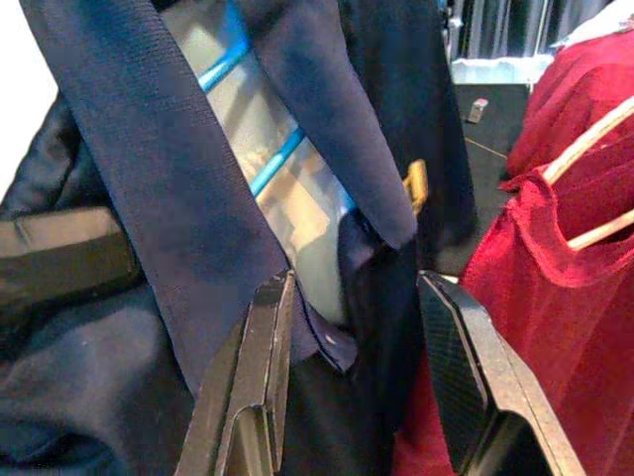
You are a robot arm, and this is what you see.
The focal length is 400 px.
The estimated depth of the spot at (54, 192) from the camera is 10.8 cm.
Going straight from the spot at (54, 192) to the spot at (181, 328) covers 5.1 cm.
The depth of the spot at (138, 45) is 10.0 cm.
